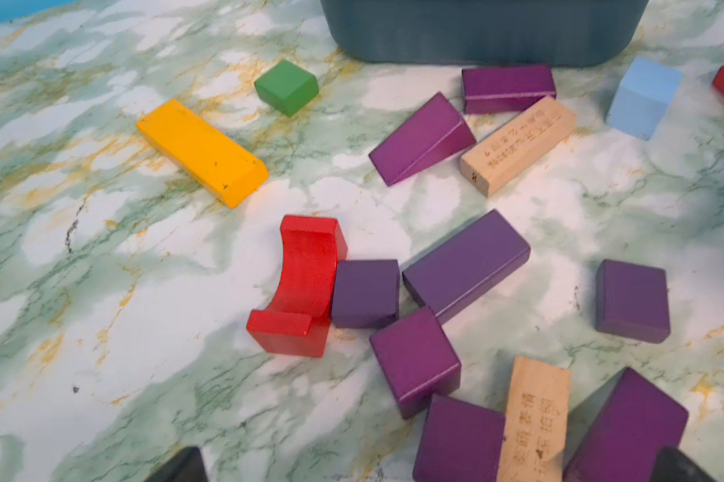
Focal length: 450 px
Picture a shutter sliding up over the image from the bottom. Which gets covered first: the light-blue block @ (x=645, y=95) or the purple bar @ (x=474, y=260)?
Options: the light-blue block | the purple bar
=> the purple bar
In the horizontal range covered by the light-blue block @ (x=645, y=95) and the purple bar, is the light-blue block @ (x=645, y=95) at the left or right end?
Options: right | left
=> right
Which side of the light-blue block @ (x=645, y=95) is the midpoint between the purple cube @ (x=457, y=464) and the light-blue block @ (x=645, y=95), left or right?
Options: left | right
=> left
With a gradient filter shading the upper part of the frame, which of the purple bar or the purple cube @ (x=457, y=464) receives heavier shading?
Options: the purple bar | the purple cube
=> the purple bar
